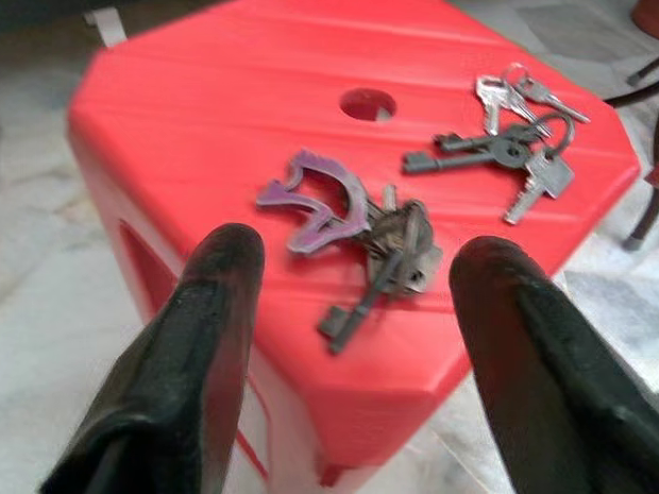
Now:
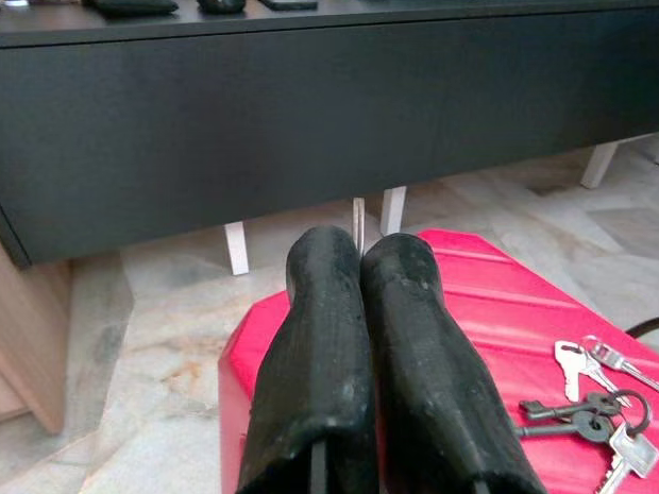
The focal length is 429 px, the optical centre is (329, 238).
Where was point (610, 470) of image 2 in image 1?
[524, 192]
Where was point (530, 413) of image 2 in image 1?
[446, 146]
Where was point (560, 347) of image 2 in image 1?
[482, 83]
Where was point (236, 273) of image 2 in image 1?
hidden
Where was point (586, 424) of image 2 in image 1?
[504, 152]
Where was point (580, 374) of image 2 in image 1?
[502, 108]
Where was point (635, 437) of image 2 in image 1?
[552, 159]
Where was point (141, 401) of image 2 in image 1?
[36, 234]
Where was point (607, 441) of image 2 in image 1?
[523, 165]
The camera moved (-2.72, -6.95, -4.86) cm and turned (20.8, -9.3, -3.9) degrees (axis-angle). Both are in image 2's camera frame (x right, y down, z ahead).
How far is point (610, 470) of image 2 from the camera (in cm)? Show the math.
Same point in image 1: (524, 192)
Lens distortion: small
Corrected for the turn = (524, 192) rotated by (-20.8, 9.3, 3.9) degrees = (623, 372)
Shift in y = 372 - 470 = -98 px
Pixels from centre = 372 - 238 = 134 px
Depth = (focal length * move down - pixels from centre * move ahead) / shift = (429 * (-6.95) - 134 * (-4.86)) / (-98) = (-2981.55 - (-651.24)) / (-98) = -2330.31 / (-98) = 23.8 cm
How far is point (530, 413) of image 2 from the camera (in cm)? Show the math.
Same point in image 1: (446, 146)
Lens distortion: small
Corrected for the turn = (446, 146) rotated by (-20.8, 9.3, 3.9) degrees = (525, 314)
Shift in y = 314 - 413 = -99 px
Pixels from centre = 314 - 238 = 76 px
Depth = (focal length * move down - pixels from centre * move ahead) / shift = (429 * (-6.95) - 76 * (-4.86)) / (-99) = (-2981.55 - (-369.36)) / (-99) = -2612.19 / (-99) = 26.4 cm
